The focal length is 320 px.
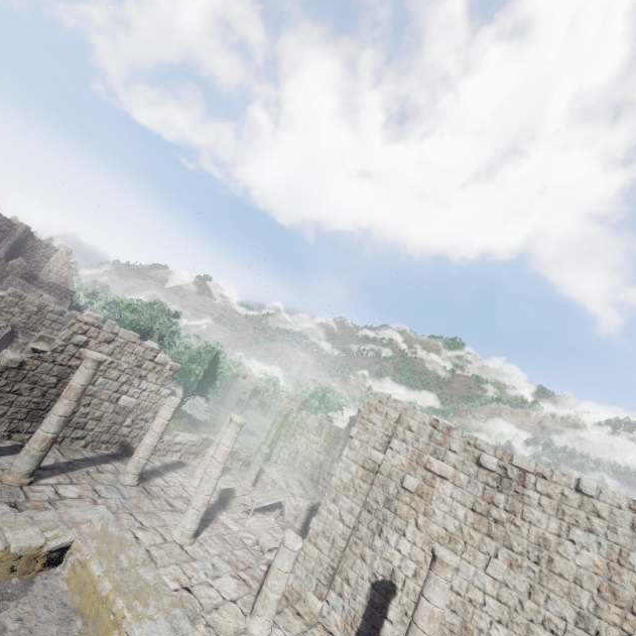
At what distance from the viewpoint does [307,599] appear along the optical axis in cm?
998

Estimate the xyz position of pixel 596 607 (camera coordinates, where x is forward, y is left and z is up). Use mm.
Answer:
(7587, -6544, -6825)

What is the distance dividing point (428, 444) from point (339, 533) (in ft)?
13.3

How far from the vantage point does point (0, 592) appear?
20.6ft

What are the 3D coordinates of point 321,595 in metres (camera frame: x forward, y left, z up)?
(9.87, -0.09, -8.52)

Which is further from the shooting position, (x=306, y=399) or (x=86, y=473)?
(x=306, y=399)

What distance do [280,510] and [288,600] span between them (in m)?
6.43

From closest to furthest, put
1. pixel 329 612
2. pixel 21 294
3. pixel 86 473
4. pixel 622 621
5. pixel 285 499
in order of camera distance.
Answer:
pixel 622 621, pixel 329 612, pixel 86 473, pixel 285 499, pixel 21 294

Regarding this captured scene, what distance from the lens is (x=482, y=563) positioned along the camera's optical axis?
877 centimetres

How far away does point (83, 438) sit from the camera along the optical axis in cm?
1274

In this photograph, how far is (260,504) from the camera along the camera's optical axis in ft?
48.5

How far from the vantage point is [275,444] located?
23.1 meters

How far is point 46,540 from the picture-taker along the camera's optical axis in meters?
7.21

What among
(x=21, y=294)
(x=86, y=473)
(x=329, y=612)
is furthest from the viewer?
(x=21, y=294)

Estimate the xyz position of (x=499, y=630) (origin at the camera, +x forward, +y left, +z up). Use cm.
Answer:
(811, -456, -788)

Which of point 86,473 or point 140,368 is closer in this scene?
point 86,473

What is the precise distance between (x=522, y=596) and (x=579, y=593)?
125 centimetres

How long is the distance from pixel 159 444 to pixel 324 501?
9.22 metres

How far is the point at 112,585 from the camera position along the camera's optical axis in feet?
22.2

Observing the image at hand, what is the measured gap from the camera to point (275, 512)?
15446 millimetres

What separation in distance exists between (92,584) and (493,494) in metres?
10.2

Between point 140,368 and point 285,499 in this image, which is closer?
point 140,368

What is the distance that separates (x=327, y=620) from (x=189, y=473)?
899cm
